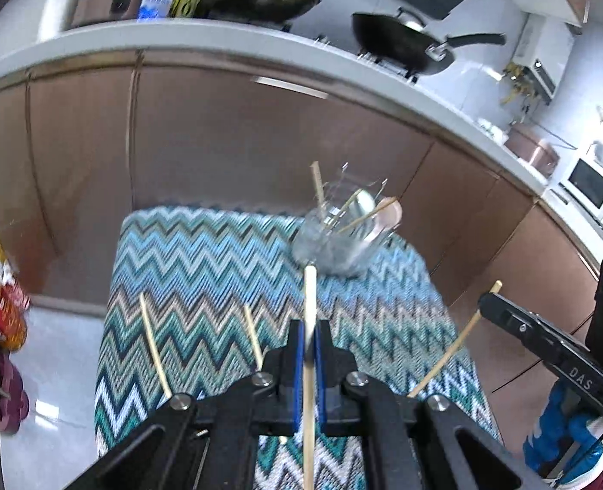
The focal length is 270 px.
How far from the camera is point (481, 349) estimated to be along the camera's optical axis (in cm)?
89.0

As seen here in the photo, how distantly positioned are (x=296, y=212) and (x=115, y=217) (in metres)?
0.40

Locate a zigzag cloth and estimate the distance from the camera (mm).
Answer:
(210, 269), 389 mm

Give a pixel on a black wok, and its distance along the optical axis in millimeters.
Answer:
(400, 46), 503 millimeters

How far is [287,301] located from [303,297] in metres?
0.03

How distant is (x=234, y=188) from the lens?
0.48m

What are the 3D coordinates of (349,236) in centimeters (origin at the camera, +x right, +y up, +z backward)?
(7.4, 1.4, -40.7)

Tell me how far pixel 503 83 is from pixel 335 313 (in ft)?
4.79

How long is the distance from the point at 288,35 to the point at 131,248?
40.3 centimetres

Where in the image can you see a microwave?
(589, 183)

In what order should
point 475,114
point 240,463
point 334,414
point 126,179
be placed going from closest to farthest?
point 240,463
point 334,414
point 126,179
point 475,114

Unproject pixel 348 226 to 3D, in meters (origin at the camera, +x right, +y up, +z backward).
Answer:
(0.070, 0.028, -0.392)

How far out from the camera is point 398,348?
37.9 centimetres

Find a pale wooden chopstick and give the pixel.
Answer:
[309, 295]

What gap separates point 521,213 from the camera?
70.7cm

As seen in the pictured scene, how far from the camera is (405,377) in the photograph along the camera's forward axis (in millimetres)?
339

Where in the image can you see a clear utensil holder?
[344,239]

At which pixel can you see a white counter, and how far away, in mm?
(271, 46), 309 mm

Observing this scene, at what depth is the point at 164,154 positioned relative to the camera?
40.1 centimetres

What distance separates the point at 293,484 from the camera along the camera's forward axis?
0.642 feet

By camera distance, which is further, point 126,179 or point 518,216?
point 518,216

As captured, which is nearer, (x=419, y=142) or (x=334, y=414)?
(x=334, y=414)

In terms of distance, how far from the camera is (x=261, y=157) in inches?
17.69
